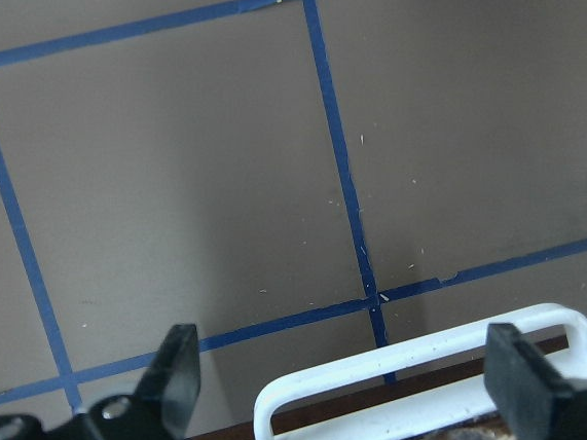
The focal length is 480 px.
[request] What is the depth value of point (462,47)?
(A) 12.1 centimeters
(B) 20.8 centimeters
(C) 35.7 centimeters
(D) 61.4 centimeters
[reply] C
[request] Say the depth of point (360,313).
(A) 23.8 centimeters
(B) 37.9 centimeters
(C) 60.3 centimeters
[reply] B
[request] What's the distance between point (462,47) and point (360,313)?
(A) 10.1 centimeters
(B) 46.8 centimeters
(C) 4.7 centimeters
(D) 21.8 centimeters
[reply] D
[request] Depth to point (279,178), please.
(A) 36.1 centimeters
(B) 64.3 centimeters
(C) 11.4 centimeters
(D) 20.3 centimeters
[reply] A
[request] Depth reading at point (476,123)?
(A) 36.5 centimeters
(B) 21.3 centimeters
[reply] A
[request] How far is point (282,20) from me, looking through this camera?
(A) 7.2 centimeters
(B) 34.7 centimeters
(C) 15.9 centimeters
[reply] B
[request] Next, the distance between point (282,20) and point (279,178).
(A) 7.9 centimeters
(B) 3.7 centimeters
(C) 5.4 centimeters
(D) 11.5 centimeters
[reply] D
